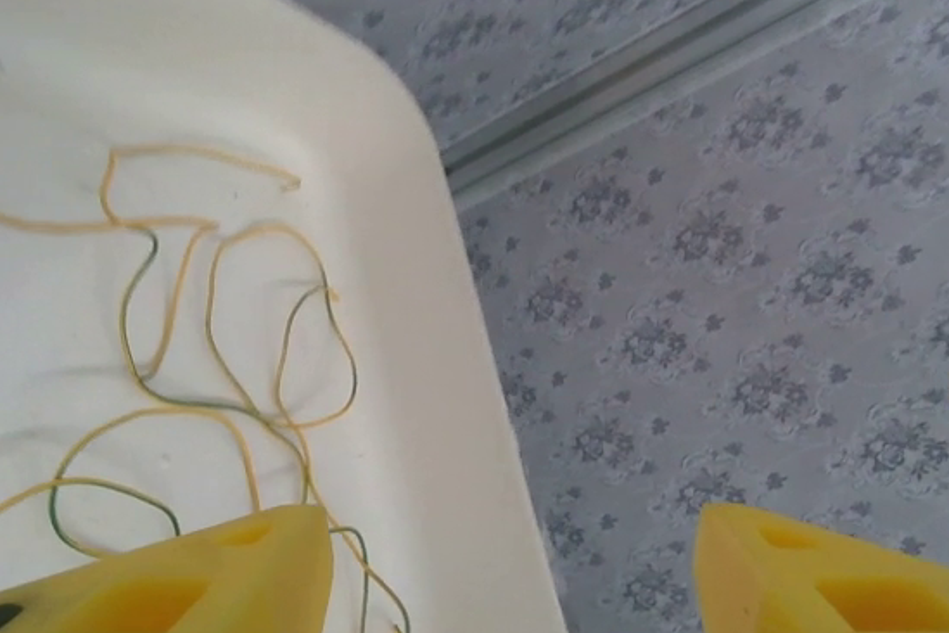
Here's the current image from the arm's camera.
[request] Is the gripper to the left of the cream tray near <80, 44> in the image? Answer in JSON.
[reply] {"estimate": false}
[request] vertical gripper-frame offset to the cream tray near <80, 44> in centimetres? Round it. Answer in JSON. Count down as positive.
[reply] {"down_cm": -4}
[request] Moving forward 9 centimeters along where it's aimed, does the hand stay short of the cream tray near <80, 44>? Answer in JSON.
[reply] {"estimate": true}
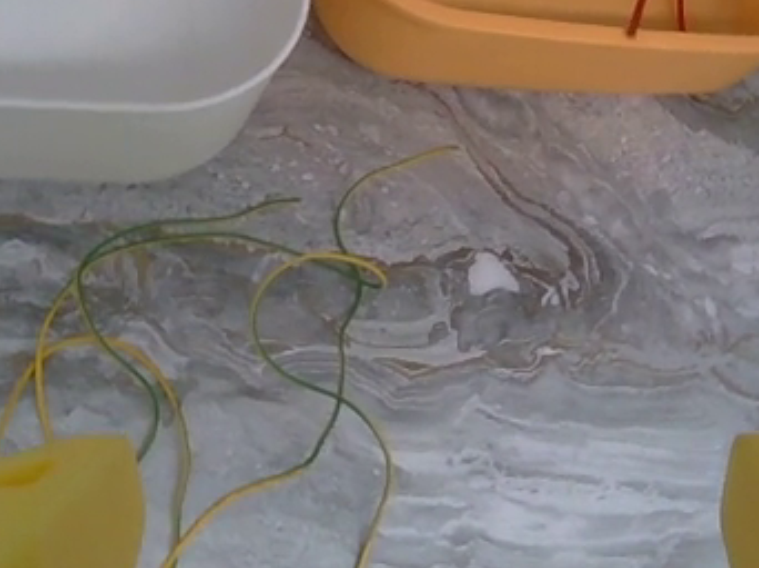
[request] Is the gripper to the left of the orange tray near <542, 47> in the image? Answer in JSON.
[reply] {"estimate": true}
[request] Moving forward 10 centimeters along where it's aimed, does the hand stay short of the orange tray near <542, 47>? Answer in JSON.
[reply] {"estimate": true}
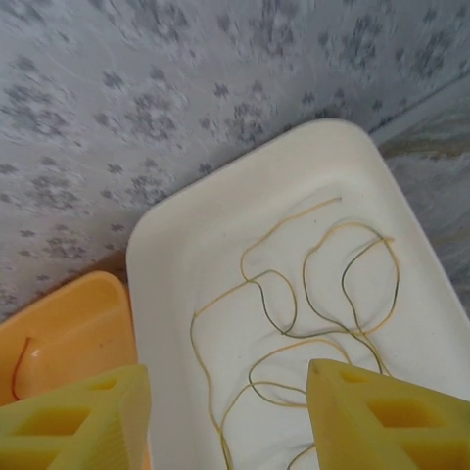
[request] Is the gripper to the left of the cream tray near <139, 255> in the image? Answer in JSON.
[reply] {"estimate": false}
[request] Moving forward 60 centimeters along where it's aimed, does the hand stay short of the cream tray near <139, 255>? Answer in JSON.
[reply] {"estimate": false}
